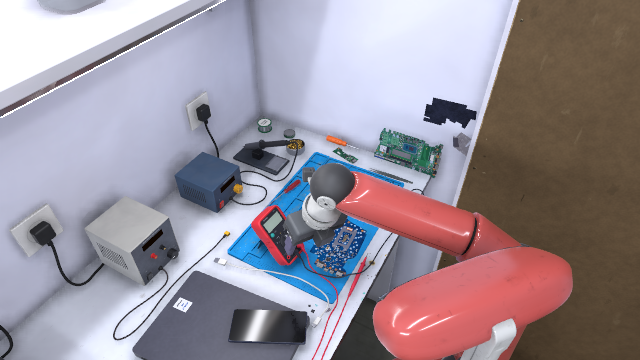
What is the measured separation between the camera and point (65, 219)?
960 mm

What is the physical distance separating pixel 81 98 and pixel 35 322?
49.2 cm

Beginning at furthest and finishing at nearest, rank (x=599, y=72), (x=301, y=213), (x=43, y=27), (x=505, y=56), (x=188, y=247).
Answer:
(x=188, y=247) > (x=505, y=56) > (x=599, y=72) > (x=301, y=213) > (x=43, y=27)

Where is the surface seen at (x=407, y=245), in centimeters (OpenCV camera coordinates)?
(31.1, 23.3, 156.6)

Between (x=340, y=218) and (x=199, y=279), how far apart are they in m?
0.40

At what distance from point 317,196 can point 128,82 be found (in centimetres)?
56.5

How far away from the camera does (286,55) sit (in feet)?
4.33

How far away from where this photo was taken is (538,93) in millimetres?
971

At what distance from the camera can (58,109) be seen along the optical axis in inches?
33.87

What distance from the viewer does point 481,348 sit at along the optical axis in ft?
1.73

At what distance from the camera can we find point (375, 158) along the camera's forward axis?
1359 mm

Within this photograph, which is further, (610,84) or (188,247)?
(188,247)

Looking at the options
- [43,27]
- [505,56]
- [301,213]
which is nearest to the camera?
[43,27]

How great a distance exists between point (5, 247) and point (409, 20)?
1.00 m

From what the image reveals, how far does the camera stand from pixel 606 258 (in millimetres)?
1137

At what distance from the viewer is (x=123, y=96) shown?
98.8 centimetres

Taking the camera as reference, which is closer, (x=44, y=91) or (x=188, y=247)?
(x=44, y=91)

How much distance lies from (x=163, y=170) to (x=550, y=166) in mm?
986

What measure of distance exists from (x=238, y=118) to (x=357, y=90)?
405 millimetres

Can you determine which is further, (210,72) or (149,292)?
(210,72)

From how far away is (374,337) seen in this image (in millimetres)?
1724

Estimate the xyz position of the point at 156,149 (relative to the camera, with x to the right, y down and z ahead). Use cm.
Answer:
(-42.2, -7.9, 113.6)

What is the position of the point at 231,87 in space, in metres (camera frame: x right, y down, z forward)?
(-0.268, -0.280, 1.331)
